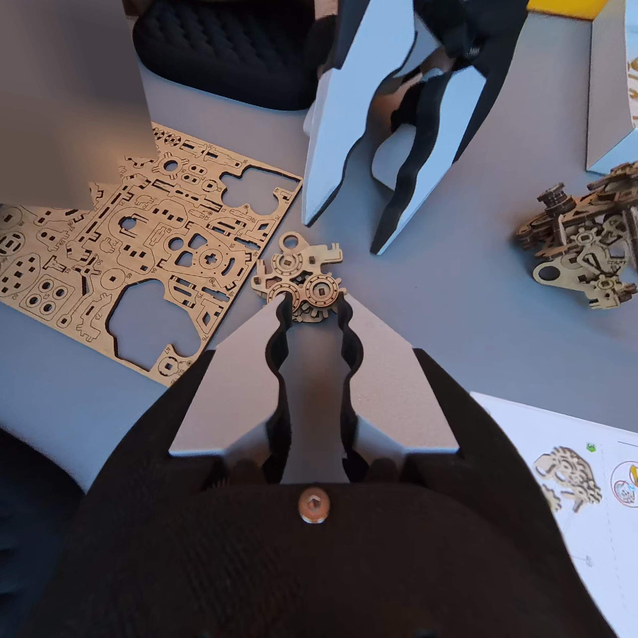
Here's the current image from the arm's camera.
### What's the depth of pixel (279, 447) in this frame? Report lengths in cm. No need to be exact.
14 centimeters

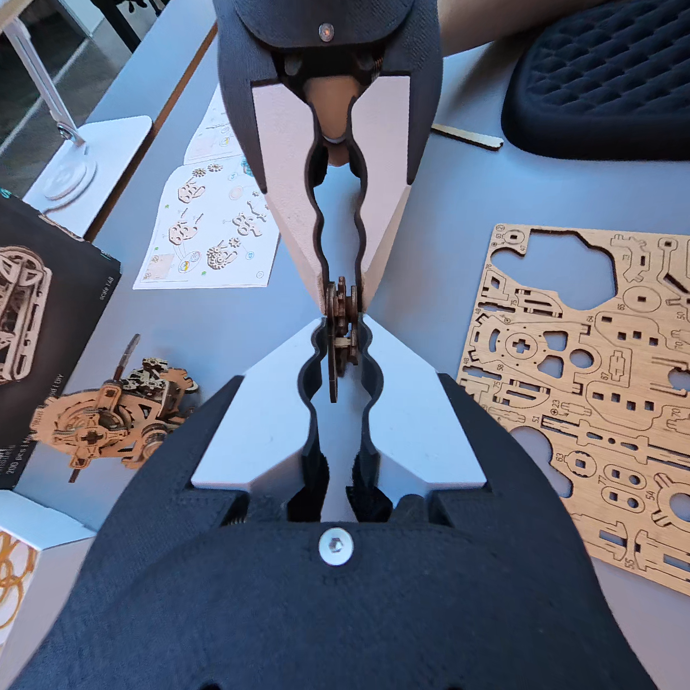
### What's the depth of pixel (78, 109) in this frame? Report lengths in cm. No need to be exact.
247 centimeters

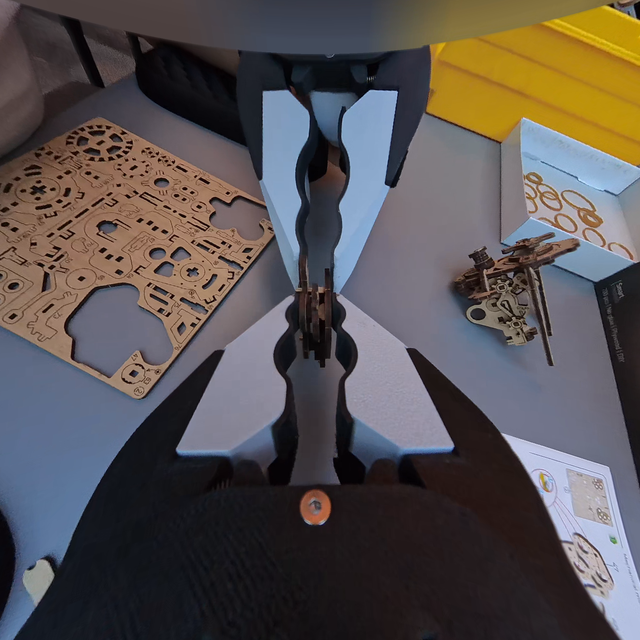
### What's the depth of pixel (572, 231) in this frame? Report lengths in cm. No need to be exact.
30 centimeters

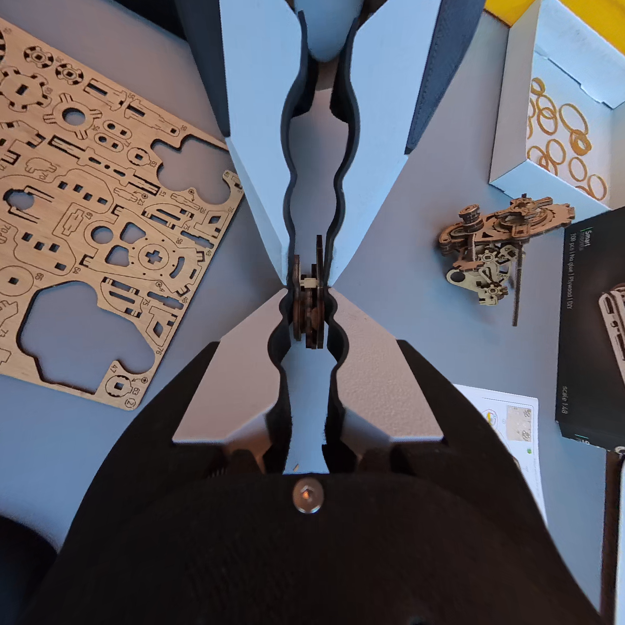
### What's the depth of pixel (319, 142) in this frame? Report lengths in cm. No need to be exact.
19 centimeters

